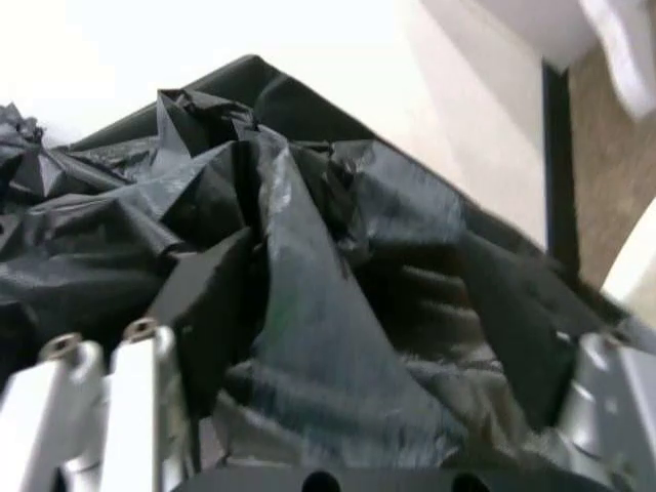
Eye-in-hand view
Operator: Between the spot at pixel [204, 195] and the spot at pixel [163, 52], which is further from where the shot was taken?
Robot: the spot at pixel [163, 52]
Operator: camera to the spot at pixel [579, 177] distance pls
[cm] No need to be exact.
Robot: around 48 centimetres
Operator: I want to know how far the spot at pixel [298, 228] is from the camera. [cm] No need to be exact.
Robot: around 11 centimetres
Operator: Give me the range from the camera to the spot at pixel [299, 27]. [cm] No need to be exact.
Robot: around 37 centimetres
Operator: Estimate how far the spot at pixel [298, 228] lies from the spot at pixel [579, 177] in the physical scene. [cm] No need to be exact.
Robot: around 54 centimetres
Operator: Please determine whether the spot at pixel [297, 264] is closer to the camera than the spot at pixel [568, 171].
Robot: yes
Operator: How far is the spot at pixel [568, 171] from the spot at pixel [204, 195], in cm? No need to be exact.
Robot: around 54 centimetres
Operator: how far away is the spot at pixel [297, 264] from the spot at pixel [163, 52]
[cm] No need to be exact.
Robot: around 29 centimetres
